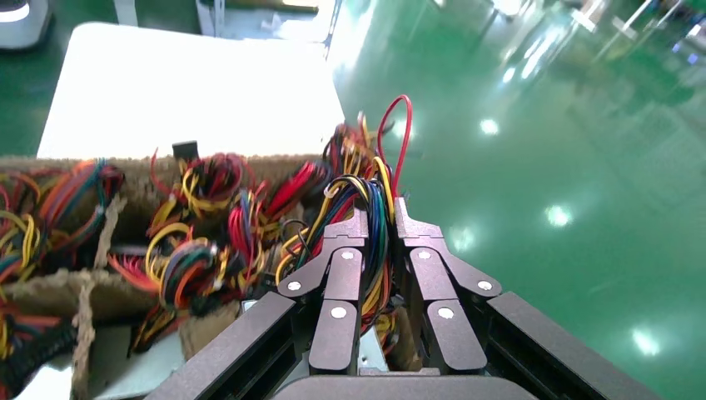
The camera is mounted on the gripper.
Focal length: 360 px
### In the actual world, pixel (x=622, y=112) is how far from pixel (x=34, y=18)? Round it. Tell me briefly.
Roughly 13 ft.

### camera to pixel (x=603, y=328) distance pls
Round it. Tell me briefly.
About 5 ft.

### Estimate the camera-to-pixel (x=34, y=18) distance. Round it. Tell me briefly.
Estimated at 5 ft.

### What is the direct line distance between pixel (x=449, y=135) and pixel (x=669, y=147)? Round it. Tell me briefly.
Around 7 ft, point to point.

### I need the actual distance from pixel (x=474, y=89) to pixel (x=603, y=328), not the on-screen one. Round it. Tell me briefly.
6 ft

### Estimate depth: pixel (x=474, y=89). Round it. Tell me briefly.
The depth is 8 ft.

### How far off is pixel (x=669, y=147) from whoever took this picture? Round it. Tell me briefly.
I'd estimate 10 ft.

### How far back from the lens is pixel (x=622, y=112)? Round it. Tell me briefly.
Pixel (x=622, y=112) sits about 10 ft away.

